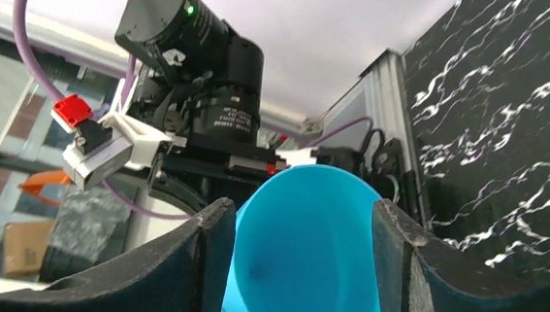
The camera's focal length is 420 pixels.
Based on this photo, what's the distance between the surface at (453, 202) and the surface at (22, 231)?
A. 239 centimetres B. 129 centimetres
Answer: A
In terms of distance to the camera, which is greater: the surface at (380, 70) or the surface at (481, 174)?
A. the surface at (481, 174) B. the surface at (380, 70)
Answer: B
Give me the direct distance from the surface at (481, 174) to the surface at (307, 283).
A. 39 centimetres B. 22 centimetres
Answer: A
